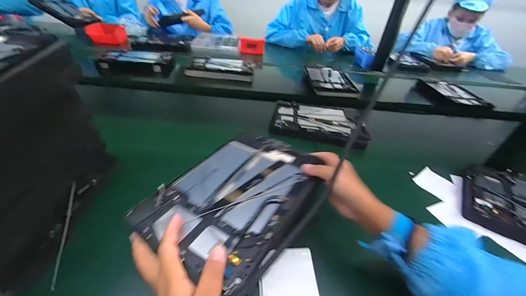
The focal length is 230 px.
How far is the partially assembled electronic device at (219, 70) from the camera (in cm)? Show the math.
Opposite edges: (185, 68), (253, 75)
Actual size ≈ 26.4 cm
Size in the image = √((253 − 185)² + (75 − 68)²) = 68 px
Distance from the camera = focal length × actual size / size in the image = 230 × 26.4 / 68 = 89.3 cm
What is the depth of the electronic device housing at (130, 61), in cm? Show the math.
Opposite edges: (95, 61), (175, 64)
Actual size ≈ 30.2 cm
Size in the image = √((175 − 95)² + (64 − 61)²) = 80 px
Distance from the camera = focal length × actual size / size in the image = 230 × 30.2 / 80 = 86.8 cm
